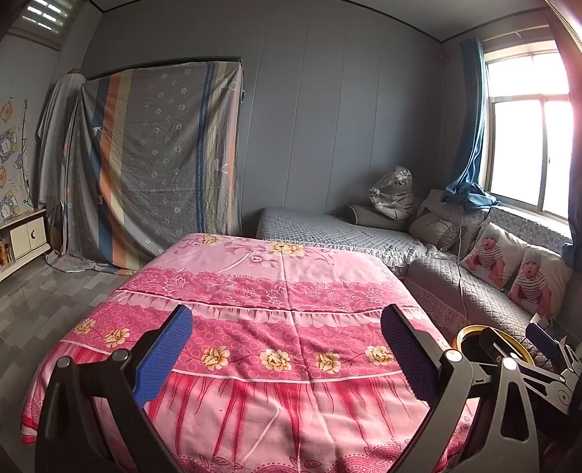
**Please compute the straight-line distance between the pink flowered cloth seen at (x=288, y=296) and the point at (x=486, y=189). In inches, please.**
The distance is about 94.1 in.

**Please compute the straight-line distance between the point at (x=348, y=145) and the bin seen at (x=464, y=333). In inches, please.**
The distance is about 78.5 in.

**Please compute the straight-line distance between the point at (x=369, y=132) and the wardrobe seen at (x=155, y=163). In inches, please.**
The distance is about 75.8 in.

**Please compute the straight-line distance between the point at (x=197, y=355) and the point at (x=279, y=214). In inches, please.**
The distance is about 64.9 in.

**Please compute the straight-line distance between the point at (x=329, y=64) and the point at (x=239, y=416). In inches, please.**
The distance is about 98.8 in.

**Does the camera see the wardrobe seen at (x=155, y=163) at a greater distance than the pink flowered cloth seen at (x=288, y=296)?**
Yep

